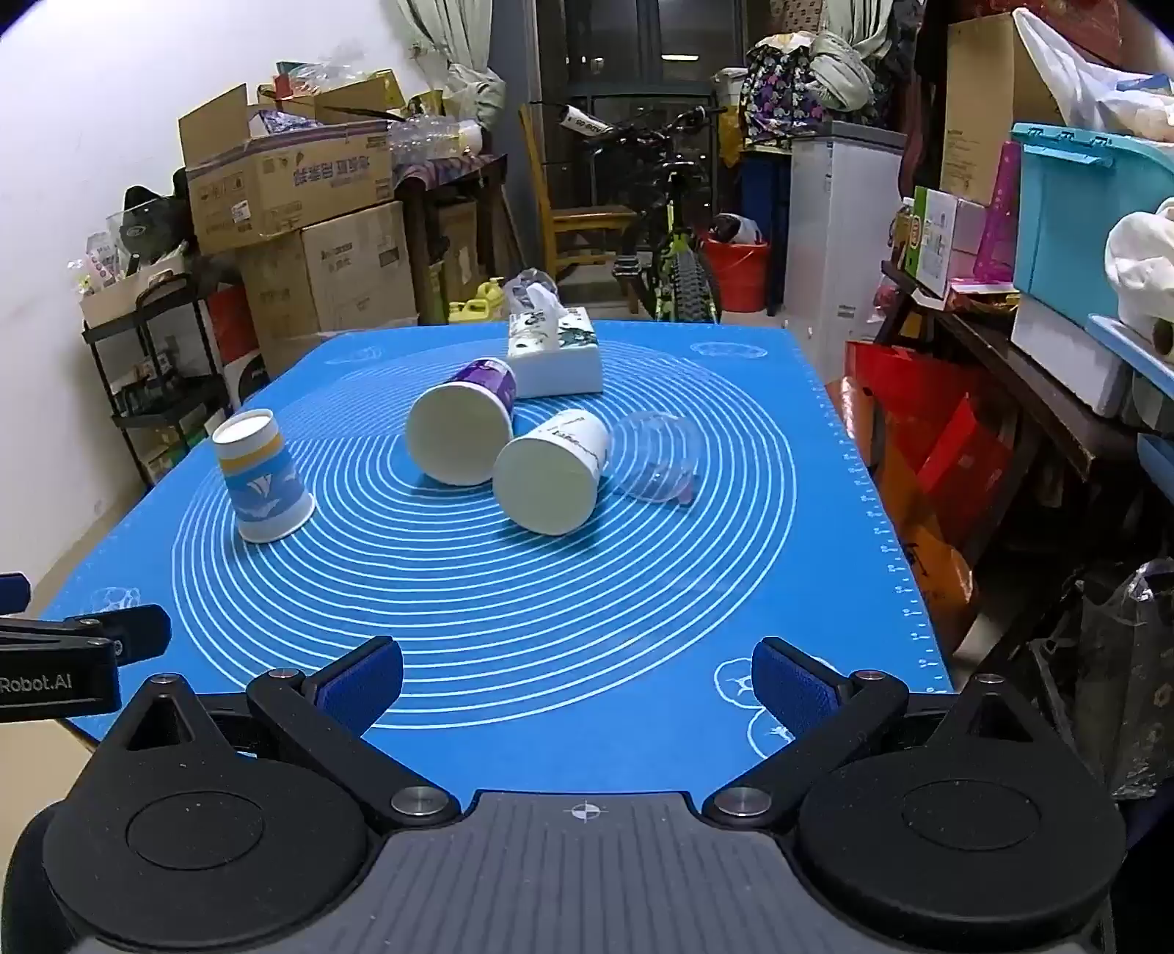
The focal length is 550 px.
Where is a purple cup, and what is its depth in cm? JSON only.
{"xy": [462, 422], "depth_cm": 38.7}
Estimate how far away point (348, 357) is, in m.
0.680
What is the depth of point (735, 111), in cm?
180.7
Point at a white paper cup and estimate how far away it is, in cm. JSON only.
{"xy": [548, 472], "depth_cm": 33.8}
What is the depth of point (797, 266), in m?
1.671
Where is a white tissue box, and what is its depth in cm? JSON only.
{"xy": [544, 369], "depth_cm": 50.8}
